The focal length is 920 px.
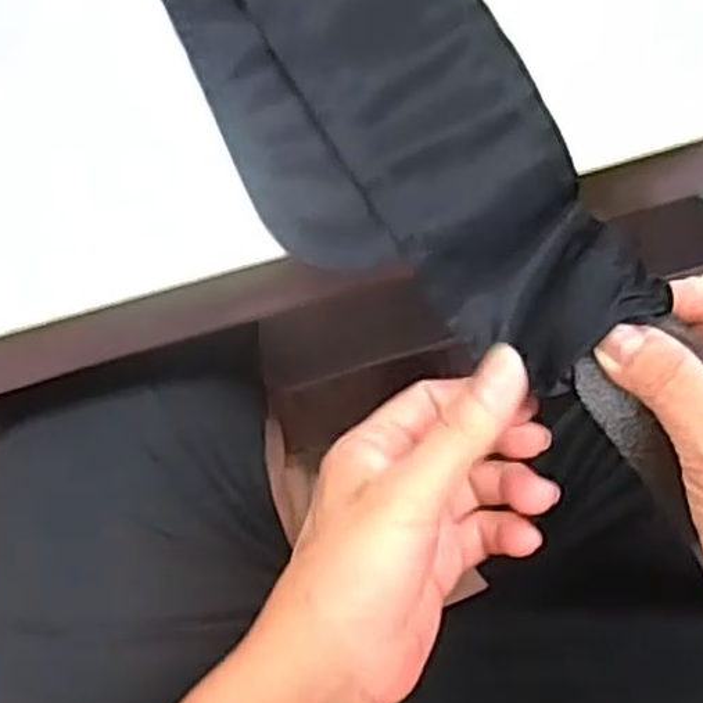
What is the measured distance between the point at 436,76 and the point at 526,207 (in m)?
0.054

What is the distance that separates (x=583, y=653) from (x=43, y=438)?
1.006ft

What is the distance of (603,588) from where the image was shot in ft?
1.596

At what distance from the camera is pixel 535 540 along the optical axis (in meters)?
0.334

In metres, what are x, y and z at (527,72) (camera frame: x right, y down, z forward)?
(0.062, -0.093, 0.337)

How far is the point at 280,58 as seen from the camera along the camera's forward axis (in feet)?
1.101

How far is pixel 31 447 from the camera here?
16.99 inches

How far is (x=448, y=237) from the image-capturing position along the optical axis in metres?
0.334

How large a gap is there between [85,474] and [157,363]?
63 mm

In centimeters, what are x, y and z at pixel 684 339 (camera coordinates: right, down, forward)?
(11.3, -0.2, 31.1)

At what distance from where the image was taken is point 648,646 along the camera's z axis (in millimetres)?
474

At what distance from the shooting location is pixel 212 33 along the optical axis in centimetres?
33.5

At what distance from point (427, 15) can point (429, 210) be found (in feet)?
0.214

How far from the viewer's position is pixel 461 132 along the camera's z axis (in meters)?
0.333

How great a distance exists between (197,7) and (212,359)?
6.23 inches

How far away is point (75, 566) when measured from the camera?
0.429 m

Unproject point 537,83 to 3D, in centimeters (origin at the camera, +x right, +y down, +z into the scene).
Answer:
(6.5, -9.0, 33.8)
